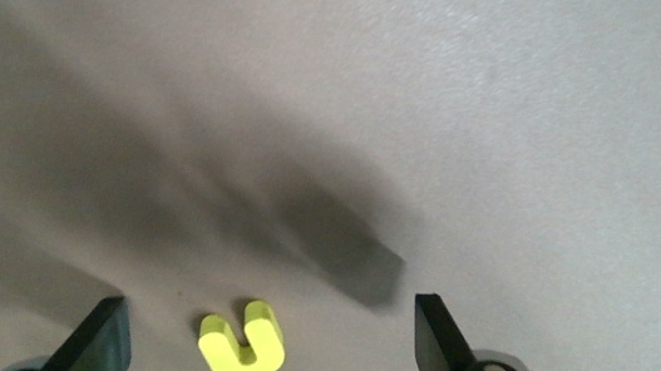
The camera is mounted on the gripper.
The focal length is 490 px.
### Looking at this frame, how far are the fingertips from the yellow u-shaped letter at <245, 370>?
2.3 cm.

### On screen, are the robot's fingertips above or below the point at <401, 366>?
Above.

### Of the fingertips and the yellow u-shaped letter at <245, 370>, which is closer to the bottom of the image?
The yellow u-shaped letter at <245, 370>.

